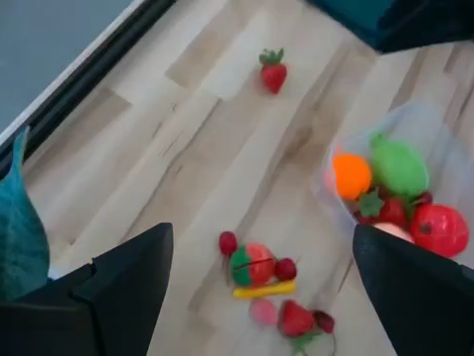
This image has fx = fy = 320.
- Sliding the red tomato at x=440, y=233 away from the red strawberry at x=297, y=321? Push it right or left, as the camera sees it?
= right
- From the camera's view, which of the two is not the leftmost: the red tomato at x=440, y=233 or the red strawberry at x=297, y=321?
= the red tomato
